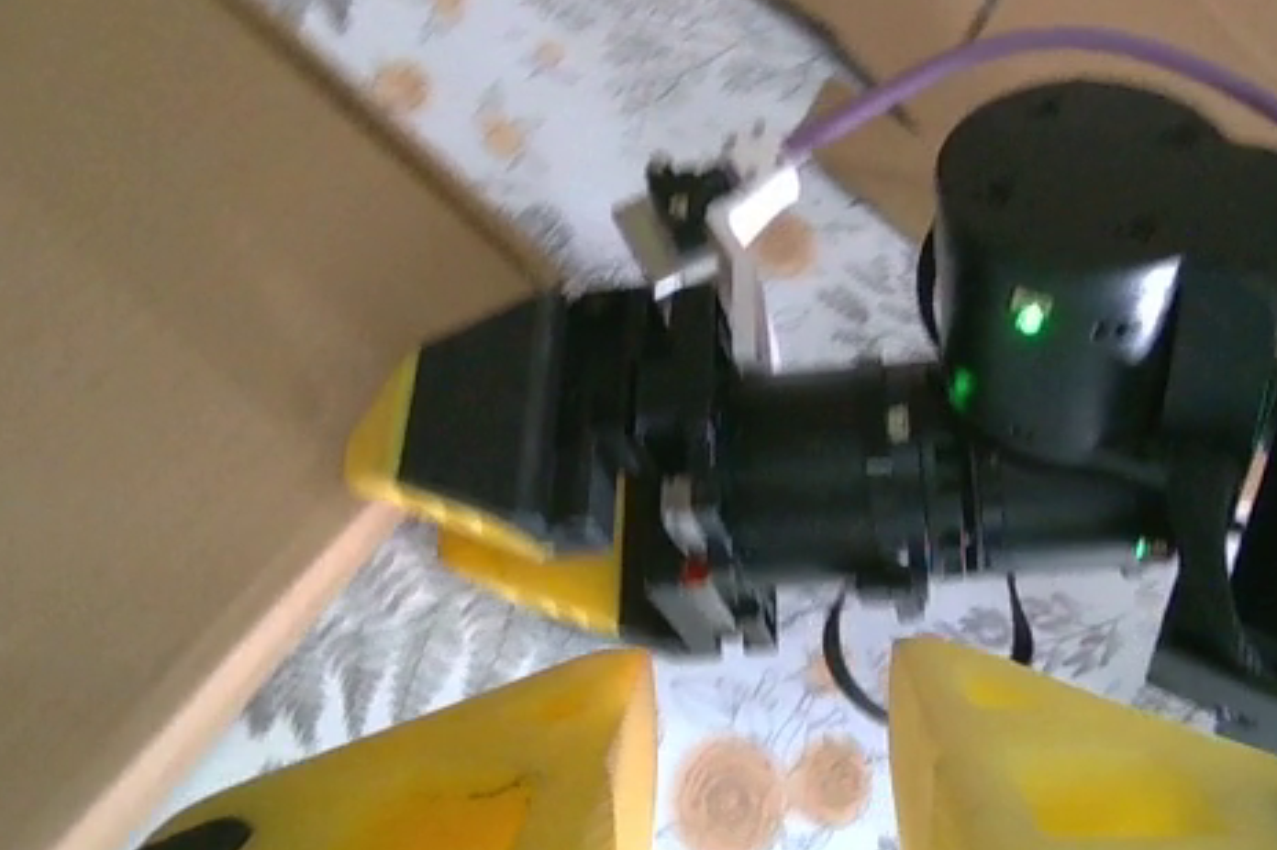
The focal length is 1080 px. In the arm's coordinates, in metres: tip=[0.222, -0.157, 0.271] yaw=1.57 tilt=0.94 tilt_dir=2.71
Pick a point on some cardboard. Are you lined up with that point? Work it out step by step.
Cardboard: pixel (161, 254)
Going straight down, the gripper lands at: (323, 716)
Offset right in the image: about -0.061 m
Offset up in the image: about 0.107 m
Image right, in the arm's axes = (cos(yaw), sin(yaw)) = (cos(1.57), sin(1.57)) = (0.001, 1.000)
Image up, in the arm's axes = (-sin(yaw), cos(yaw)) = (-1.000, 0.001)
Move = offset right * image right + offset up * image up = -0.061 * (0.001, 1.000) + 0.107 * (-1.000, 0.001) = (-0.107, -0.061) m
Goal = tip + move = (0.222, -0.157) + (-0.107, -0.061) = (0.115, -0.218) m
Distance to move = sqrt((-0.107)^2 + (-0.061)^2) = 0.123 m
Lined up (within 0.02 m)? 0.123 >= 0.02, so no
